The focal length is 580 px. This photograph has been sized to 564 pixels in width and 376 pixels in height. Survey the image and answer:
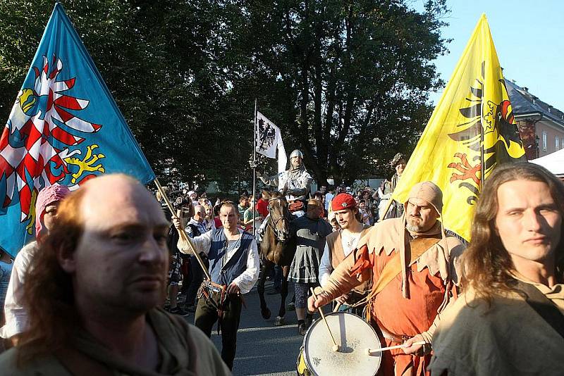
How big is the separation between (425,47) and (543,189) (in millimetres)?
27274

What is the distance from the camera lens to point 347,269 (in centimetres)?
409

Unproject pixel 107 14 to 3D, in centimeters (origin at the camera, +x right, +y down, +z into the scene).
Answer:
(-502, -500, 1677)

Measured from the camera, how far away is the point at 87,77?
480cm

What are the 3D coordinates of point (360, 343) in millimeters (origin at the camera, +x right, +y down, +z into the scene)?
(538, 1068, 3988)

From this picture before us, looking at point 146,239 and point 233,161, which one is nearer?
point 146,239

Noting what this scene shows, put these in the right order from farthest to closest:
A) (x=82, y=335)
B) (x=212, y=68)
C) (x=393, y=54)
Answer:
(x=393, y=54) > (x=212, y=68) > (x=82, y=335)

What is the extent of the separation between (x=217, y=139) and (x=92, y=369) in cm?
2115

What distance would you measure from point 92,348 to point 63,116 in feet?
11.9

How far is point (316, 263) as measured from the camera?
28.8ft

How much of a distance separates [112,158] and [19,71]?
452 inches

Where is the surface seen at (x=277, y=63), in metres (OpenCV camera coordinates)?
(-0.22, -6.13, 28.56)

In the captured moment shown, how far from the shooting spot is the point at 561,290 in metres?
2.20

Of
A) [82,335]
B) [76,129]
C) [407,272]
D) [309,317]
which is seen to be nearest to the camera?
[82,335]

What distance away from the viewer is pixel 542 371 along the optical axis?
6.73 ft

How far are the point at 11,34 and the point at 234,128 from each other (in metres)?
9.81

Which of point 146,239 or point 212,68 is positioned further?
point 212,68

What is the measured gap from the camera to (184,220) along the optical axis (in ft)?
32.5

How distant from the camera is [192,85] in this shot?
66.3 feet

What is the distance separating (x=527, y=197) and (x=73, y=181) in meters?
3.43

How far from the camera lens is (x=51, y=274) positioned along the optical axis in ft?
4.97

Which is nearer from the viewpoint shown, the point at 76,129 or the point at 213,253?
the point at 76,129

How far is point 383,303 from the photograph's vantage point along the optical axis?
3.89 meters
